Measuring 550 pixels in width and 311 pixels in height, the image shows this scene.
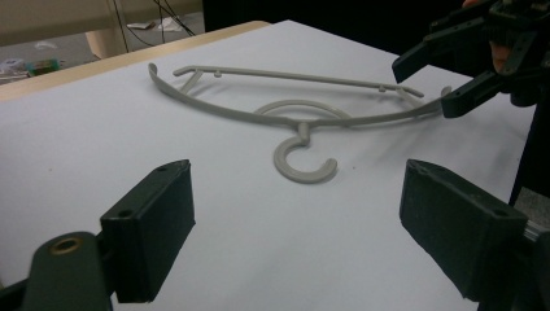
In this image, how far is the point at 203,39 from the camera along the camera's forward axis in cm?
59.1

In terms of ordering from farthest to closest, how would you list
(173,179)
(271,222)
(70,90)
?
1. (70,90)
2. (271,222)
3. (173,179)

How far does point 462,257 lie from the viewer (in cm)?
7.3

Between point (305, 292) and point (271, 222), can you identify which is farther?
point (271, 222)

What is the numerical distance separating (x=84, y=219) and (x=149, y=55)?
376 millimetres

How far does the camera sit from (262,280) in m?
0.197

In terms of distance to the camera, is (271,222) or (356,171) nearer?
(271,222)

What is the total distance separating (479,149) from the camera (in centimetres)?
33.9

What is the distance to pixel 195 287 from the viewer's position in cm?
19.0

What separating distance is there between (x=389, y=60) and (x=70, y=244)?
578 mm

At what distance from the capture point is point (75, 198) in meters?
0.236

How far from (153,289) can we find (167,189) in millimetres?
26

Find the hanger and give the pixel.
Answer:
[292,117]

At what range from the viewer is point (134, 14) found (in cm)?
146.4

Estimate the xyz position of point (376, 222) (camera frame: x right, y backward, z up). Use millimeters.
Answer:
(89, -245, -58)

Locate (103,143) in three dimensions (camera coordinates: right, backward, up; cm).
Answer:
(-18.0, -29.3, 1.3)

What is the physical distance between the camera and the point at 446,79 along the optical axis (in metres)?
0.481

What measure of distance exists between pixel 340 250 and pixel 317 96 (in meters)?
0.243
